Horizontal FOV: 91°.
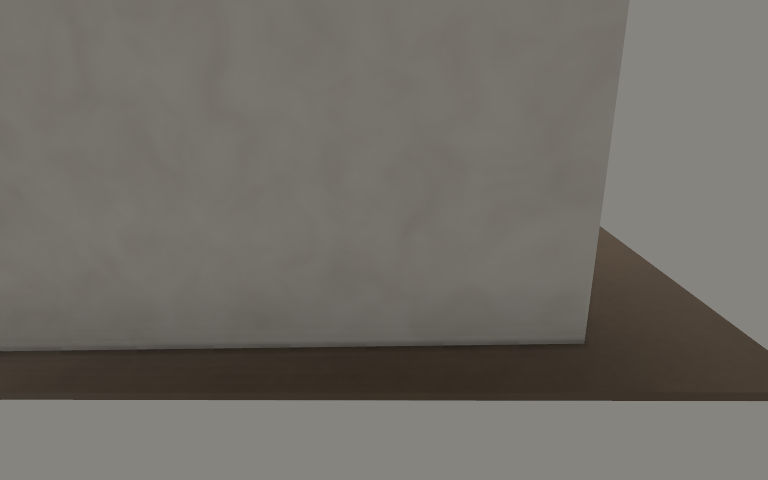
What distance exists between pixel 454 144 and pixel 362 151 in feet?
1.435

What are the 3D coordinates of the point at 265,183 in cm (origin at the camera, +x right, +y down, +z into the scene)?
(-60.1, -28.7, 193.5)

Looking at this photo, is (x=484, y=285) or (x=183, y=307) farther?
(x=183, y=307)

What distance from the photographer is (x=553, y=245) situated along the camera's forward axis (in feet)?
6.327

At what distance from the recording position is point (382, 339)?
2.221 m

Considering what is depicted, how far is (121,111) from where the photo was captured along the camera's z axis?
6.109 feet

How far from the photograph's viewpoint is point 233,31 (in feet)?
5.549

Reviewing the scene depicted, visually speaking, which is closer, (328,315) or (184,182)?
(184,182)

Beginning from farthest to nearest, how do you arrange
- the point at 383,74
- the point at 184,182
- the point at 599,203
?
the point at 184,182 → the point at 599,203 → the point at 383,74

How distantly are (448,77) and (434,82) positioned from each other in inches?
2.51

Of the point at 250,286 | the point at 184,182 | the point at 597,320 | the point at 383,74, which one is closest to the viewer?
the point at 383,74

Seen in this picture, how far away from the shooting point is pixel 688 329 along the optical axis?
2165mm

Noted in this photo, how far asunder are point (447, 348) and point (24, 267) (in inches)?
99.20

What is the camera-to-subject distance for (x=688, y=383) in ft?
5.885

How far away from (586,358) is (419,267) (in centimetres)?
99.8

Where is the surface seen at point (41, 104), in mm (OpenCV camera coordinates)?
(-1690, -669, 1882)

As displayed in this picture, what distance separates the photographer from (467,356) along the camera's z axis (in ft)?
6.873

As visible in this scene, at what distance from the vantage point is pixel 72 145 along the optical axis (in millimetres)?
1946

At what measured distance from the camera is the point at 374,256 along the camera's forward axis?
2032 mm

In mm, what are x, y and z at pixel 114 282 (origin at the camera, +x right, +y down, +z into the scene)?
(-1576, 249, 2230)

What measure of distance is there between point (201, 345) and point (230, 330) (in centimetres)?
23.6

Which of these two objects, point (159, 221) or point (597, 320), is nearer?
point (159, 221)

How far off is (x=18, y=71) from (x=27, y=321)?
4.960ft
